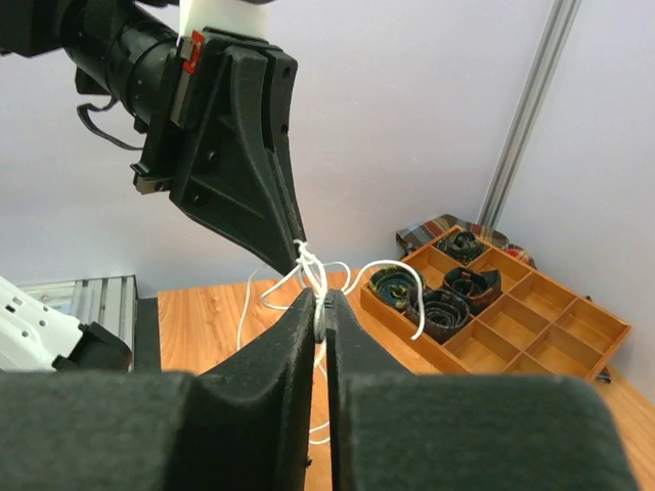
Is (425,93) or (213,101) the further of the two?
(425,93)

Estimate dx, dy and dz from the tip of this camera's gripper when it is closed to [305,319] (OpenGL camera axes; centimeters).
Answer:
(-0.4, -0.1, 3.4)

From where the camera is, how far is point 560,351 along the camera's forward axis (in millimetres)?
683

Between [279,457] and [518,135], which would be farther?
[518,135]

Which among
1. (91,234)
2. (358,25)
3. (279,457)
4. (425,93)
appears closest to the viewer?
(279,457)

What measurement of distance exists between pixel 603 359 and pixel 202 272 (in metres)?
0.672

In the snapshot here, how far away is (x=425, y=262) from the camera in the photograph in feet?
2.744

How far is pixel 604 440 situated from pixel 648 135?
0.786 meters

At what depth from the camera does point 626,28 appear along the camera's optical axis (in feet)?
2.149

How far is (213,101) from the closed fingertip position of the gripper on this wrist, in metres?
0.134

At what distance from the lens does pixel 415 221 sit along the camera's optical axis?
3.016 ft

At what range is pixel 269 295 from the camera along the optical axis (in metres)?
0.778

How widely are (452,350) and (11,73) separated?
28.08 inches

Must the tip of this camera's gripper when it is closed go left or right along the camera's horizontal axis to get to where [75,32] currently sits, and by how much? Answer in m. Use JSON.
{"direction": "left", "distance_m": 0.151}

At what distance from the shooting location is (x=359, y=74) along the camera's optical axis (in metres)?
0.705

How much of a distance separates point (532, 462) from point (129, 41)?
0.955 feet

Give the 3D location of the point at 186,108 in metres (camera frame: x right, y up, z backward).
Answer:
(-0.072, 0.070, -0.226)

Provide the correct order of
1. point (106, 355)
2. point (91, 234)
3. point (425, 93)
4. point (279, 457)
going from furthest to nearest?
point (425, 93) → point (91, 234) → point (106, 355) → point (279, 457)

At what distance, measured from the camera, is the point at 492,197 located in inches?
36.83

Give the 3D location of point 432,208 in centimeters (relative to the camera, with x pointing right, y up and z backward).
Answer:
(22.0, 7.8, -91.3)

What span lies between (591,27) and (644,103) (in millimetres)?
170

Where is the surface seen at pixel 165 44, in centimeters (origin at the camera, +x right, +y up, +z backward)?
(-9.2, 11.5, -25.2)

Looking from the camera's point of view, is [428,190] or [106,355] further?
[428,190]

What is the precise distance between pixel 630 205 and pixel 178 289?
2.563ft

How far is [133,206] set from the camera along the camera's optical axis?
708mm

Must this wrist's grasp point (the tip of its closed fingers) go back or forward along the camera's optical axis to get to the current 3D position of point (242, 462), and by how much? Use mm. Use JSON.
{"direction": "back", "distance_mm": 96}

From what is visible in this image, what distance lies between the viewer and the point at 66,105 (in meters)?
0.599
